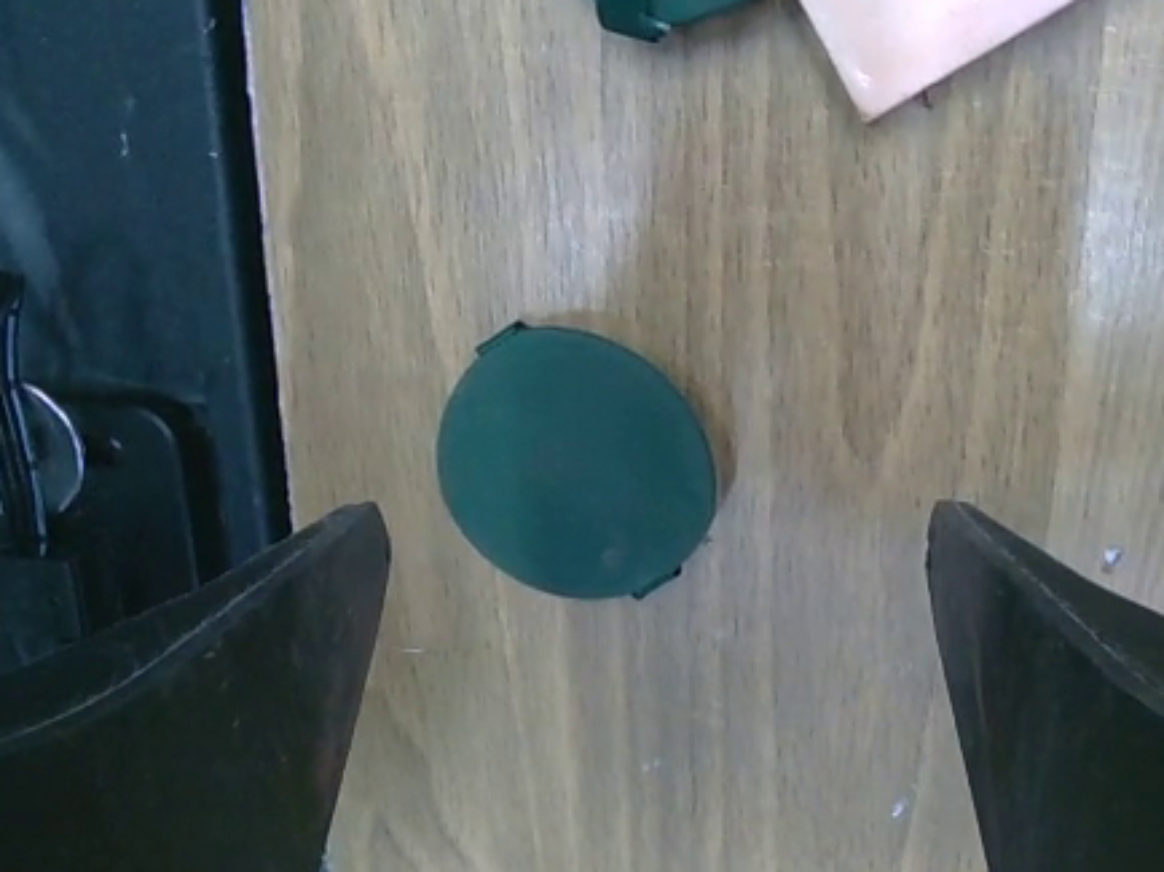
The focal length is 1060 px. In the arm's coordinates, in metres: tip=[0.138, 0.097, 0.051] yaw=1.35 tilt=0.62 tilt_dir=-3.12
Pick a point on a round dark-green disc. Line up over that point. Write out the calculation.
Round dark-green disc: pixel (575, 470)
Where the gripper would land: (692, 449)
Offset right in the image ≈ -0.022 m
Offset up in the image ≈ -0.006 m
Image right, in the arm's axes = (cos(yaw), sin(yaw)) = (cos(1.35), sin(1.35)) = (0.219, 0.976)
Image up, in the arm's axes = (-sin(yaw), cos(yaw)) = (-0.976, 0.219)
Move = offset right × image right + offset up × image up = -0.022 × (0.219, 0.976) + (-0.006) × (-0.976, 0.219) = (0.001, -0.023) m
Goal = tip + move = (0.138, 0.097) + (0.001, -0.023) = (0.139, 0.074) m
Distance to move = √(0.001² + (-0.023)²) = 0.023 m
Lined up before the move (within 0.02 m)? 0.023 ≥ 0.02, so no
